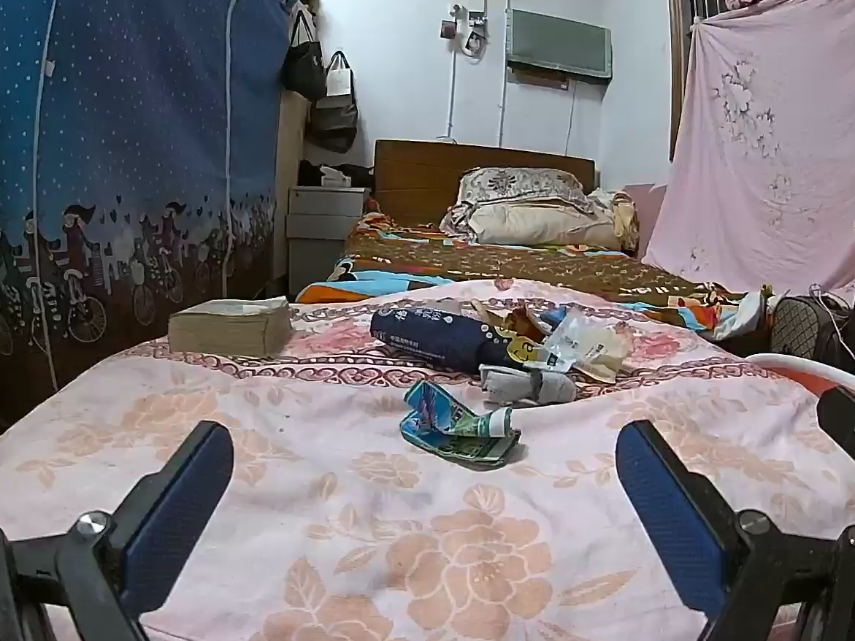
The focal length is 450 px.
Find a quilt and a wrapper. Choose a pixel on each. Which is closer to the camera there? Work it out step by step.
Quilt: pixel (355, 529), depth ≈ 15.8 cm
Wrapper: pixel (457, 431), depth ≈ 23.2 cm
Comparison: 15.8 < 23.2
Closer: quilt
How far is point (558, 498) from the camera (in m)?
0.178
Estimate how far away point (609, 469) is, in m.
0.196
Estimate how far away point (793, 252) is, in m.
1.118
